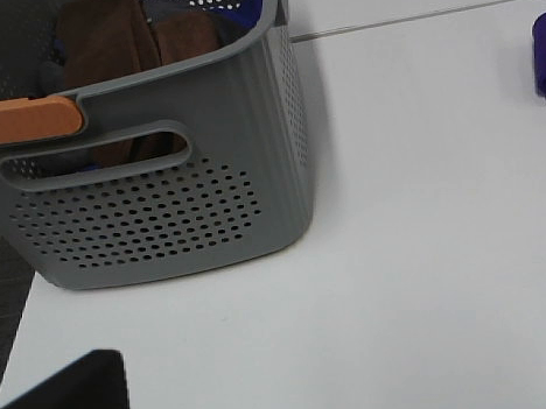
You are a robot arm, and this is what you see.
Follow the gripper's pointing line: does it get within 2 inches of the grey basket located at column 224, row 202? no
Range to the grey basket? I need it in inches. around 16.2 inches
